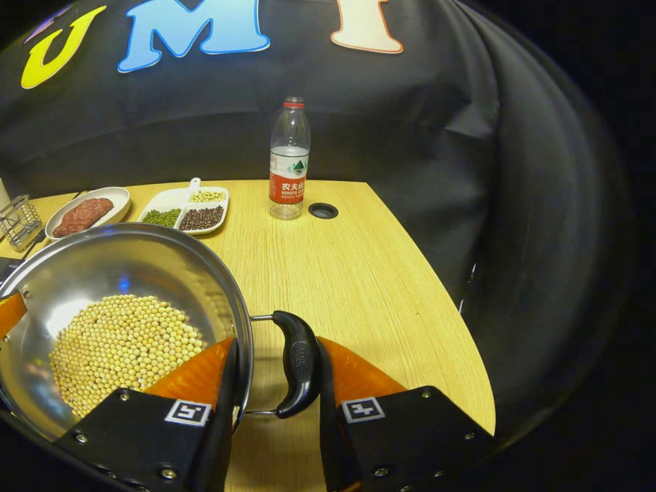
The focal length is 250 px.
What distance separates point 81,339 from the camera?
0.397ft

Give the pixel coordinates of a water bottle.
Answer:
(288, 158)

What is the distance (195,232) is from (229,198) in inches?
4.94

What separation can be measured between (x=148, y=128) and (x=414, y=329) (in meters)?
0.659

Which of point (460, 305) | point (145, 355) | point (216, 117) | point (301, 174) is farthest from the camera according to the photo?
point (460, 305)

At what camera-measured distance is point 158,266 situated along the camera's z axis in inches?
7.35

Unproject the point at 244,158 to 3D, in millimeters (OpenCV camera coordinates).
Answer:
(-178, -225, 486)

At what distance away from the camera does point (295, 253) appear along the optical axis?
342 millimetres

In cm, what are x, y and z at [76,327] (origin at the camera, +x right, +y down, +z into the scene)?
(-24.4, 10.1, 12.7)

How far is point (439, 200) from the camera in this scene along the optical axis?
59.4 centimetres

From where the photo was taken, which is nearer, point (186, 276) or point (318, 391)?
point (318, 391)

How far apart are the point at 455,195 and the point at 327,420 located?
25.93 inches

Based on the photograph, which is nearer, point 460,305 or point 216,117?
point 216,117

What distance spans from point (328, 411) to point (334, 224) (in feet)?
1.190

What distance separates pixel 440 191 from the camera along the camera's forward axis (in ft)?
1.910

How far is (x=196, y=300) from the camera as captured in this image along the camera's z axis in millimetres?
183

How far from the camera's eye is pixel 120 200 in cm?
37.4

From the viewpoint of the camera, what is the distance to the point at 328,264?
1.090 feet

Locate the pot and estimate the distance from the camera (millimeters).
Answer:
[120, 267], 180 millimeters
